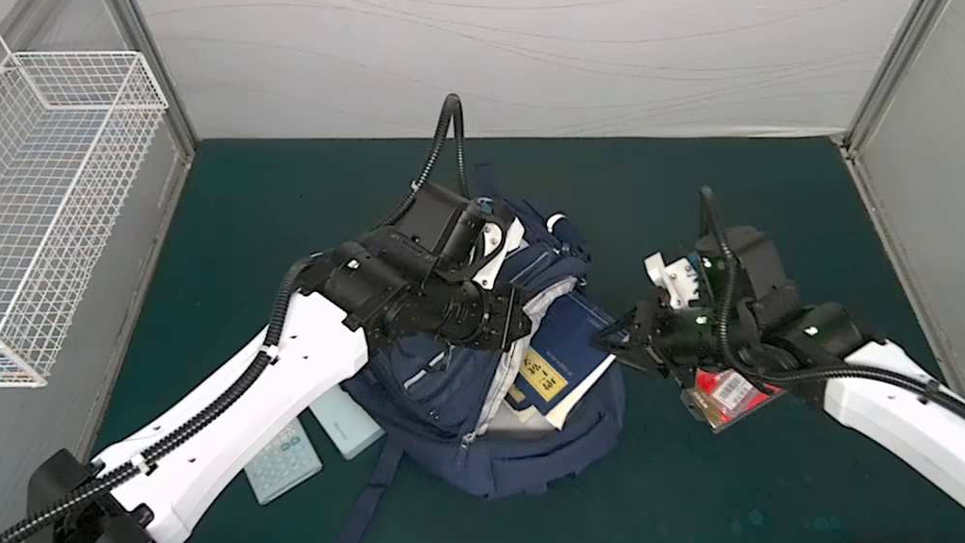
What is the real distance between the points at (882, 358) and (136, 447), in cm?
53.8
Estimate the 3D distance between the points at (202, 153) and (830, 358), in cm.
106.9
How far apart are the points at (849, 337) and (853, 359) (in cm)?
3.2
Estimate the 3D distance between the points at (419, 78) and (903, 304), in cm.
82.6
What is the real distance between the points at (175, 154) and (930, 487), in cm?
118.9
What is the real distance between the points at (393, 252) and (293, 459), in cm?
42.2
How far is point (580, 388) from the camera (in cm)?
74.9
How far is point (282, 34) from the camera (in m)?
1.100
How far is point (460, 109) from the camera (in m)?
0.676
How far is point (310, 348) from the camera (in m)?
0.521
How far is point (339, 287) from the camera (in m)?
0.532
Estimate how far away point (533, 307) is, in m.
0.751
